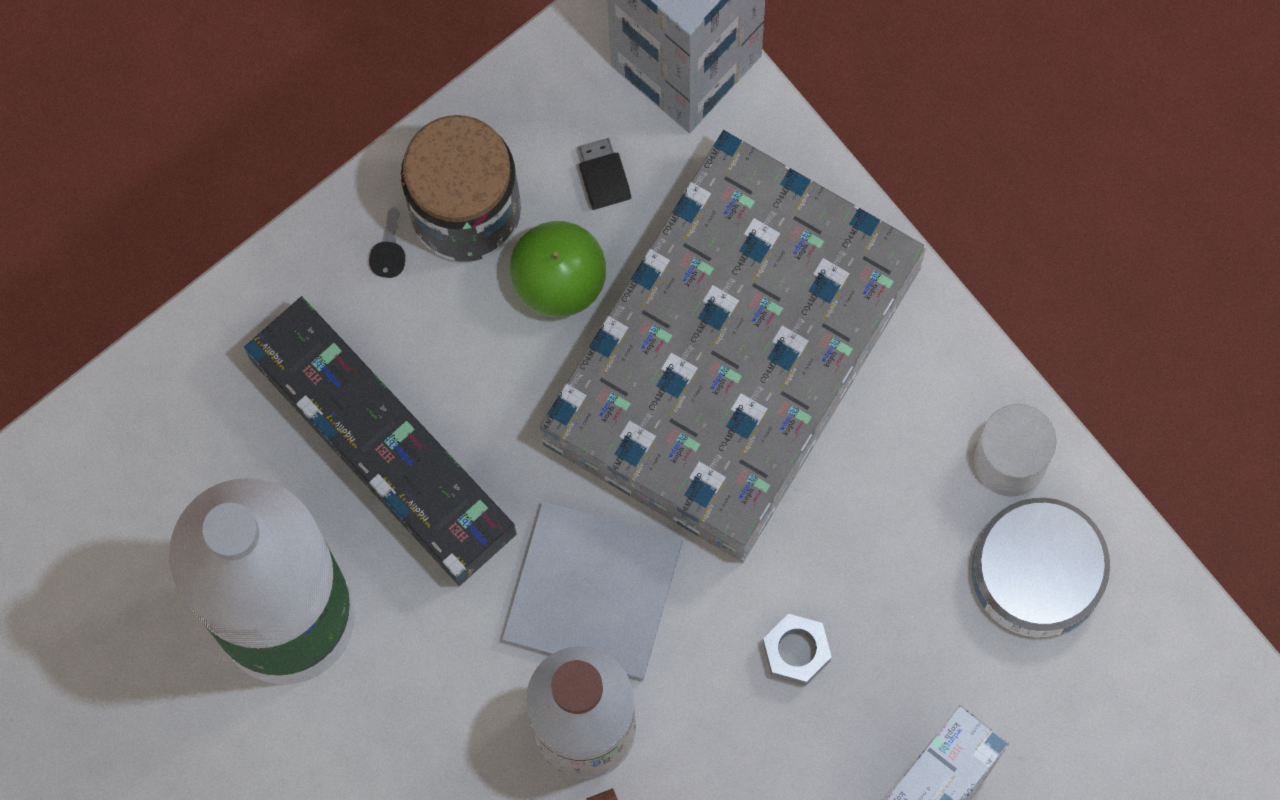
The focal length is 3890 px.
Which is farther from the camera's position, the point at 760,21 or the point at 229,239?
the point at 229,239

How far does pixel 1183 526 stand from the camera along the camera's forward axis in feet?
10.909

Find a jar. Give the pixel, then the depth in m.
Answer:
(461,188), 2.417 m

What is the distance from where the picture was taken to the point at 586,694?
226.4 cm

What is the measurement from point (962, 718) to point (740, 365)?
0.955ft

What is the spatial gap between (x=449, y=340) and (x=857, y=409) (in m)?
0.266

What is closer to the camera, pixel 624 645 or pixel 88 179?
pixel 624 645

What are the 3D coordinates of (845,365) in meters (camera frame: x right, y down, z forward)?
(0.129, -0.022, 2.439)

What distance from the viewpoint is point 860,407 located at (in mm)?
2496

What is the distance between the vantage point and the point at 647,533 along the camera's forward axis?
247.1cm

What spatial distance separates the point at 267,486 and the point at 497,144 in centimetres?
30.2

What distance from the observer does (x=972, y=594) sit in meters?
2.470

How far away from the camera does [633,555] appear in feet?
8.097

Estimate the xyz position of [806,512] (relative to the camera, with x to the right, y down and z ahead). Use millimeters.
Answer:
(106, 72, 2482)

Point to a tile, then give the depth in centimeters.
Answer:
[592,587], 246.4 centimeters

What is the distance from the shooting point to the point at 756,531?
2.437m

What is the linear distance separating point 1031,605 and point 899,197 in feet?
3.294

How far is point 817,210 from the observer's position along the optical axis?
8.071 ft
